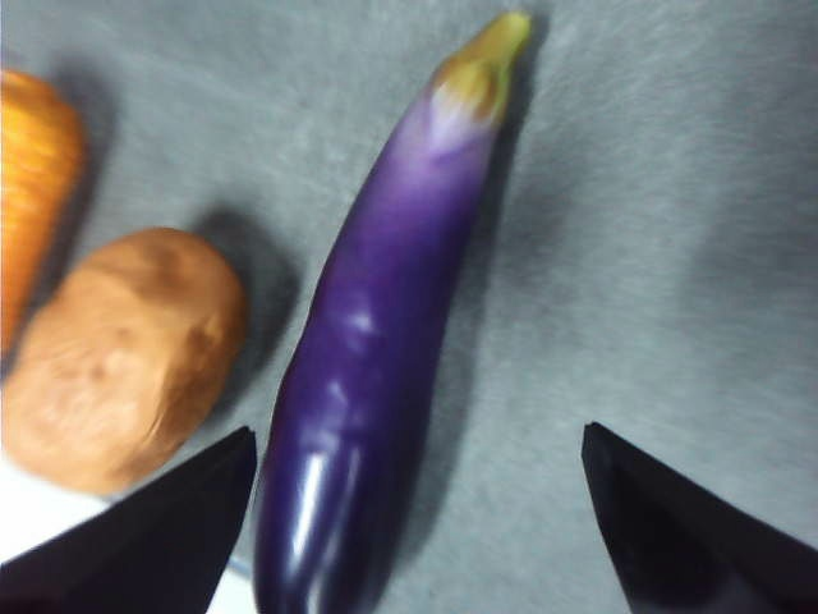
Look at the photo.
**Question:** How deep is the eggplant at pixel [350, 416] relative to the fingertips, in the gripper's pointing direction?
**Answer:** 0.8 inches

**Question:** Which way should I jog the tool to line it up with the potato at pixel [129, 352], left or right?
**Answer:** left

**Question:** The eggplant, relative to the gripper: left side or right side?
**Answer:** left

**Question:** What is the distance between the camera and the potato at pixel [129, 352]?
**Answer:** 6.5 inches

